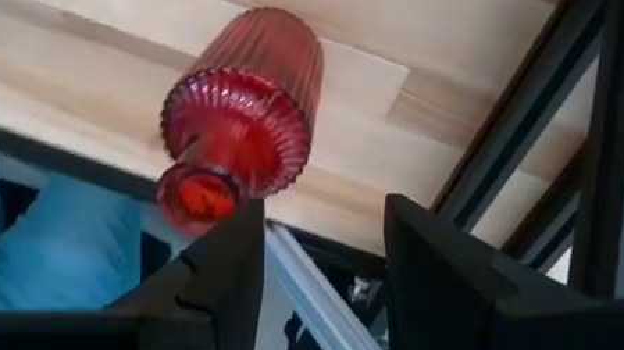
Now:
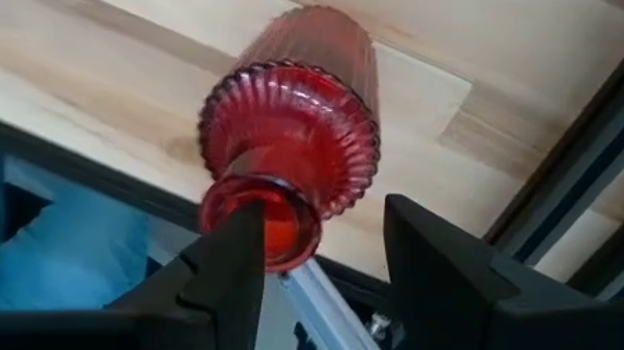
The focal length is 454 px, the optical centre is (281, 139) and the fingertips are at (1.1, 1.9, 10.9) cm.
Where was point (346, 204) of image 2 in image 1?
[284, 182]
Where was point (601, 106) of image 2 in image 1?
[518, 83]
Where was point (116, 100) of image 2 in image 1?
[99, 102]
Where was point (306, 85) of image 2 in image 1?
[241, 87]
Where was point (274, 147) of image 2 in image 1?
[215, 140]
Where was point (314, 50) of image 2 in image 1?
[252, 54]
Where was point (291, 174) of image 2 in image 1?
[229, 161]
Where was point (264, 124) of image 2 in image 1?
[208, 120]
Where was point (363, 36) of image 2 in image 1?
[307, 33]
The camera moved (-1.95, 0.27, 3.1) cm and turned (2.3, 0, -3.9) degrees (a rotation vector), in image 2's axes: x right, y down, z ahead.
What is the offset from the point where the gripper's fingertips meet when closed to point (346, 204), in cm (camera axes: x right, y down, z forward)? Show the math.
In image 1: (284, 182)
Lens distortion: small
Corrected for the turn = (284, 182) rotated by (-2.3, 0, 3.9) degrees = (280, 201)
Parallax in x = 280 - 346 = -66 px
Pixels from centre = 280 - 281 = -1 px
Depth = (focal length * move right - pixels from centre * move ahead) / parallax = (454 * (-1.95) - (-1) * 3.1) / (-66) = (-885.3 - (-3.1)) / (-66) = -882.2 / (-66) = 13.4 cm
Right of the camera = (x - centre x) * depth / focal length = (346 - 281) * 13.4 / 454 = 1.9 cm
Down from the camera = (y - centre y) * depth / focal length = (204 - 139) * 13.4 / 454 = 1.9 cm
Offset = (right, down, depth) - fingertips = (1.9, 1.9, 13.4) - (1.1, 1.9, 10.9) = (0.8, 0.0, 2.5) cm
Between the fingers? no
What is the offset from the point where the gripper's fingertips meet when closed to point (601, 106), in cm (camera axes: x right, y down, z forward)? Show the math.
In image 1: (518, 83)
Lens distortion: small
Corrected for the turn = (518, 83) rotated by (-2.3, 0, 3.9) degrees = (520, 118)
Parallax in x = 520 - 601 = -81 px
Pixels from centre = 520 - 281 = 239 px
Depth = (focal length * move right - pixels from centre * move ahead) / parallax = (454 * (-1.95) - 239 * 3.1) / (-81) = (-885.3 - 740.9) / (-81) = -1626.2 / (-81) = 20.1 cm
Right of the camera = (x - centre x) * depth / focal length = (601 - 281) * 20.1 / 454 = 14.2 cm
Down from the camera = (y - centre y) * depth / focal length = (106 - 139) * 20.1 / 454 = -1.5 cm
Offset = (right, down, depth) - fingertips = (14.2, -1.5, 20.1) - (1.1, 1.9, 10.9) = (13.1, -3.4, 9.2) cm
Between the fingers? no
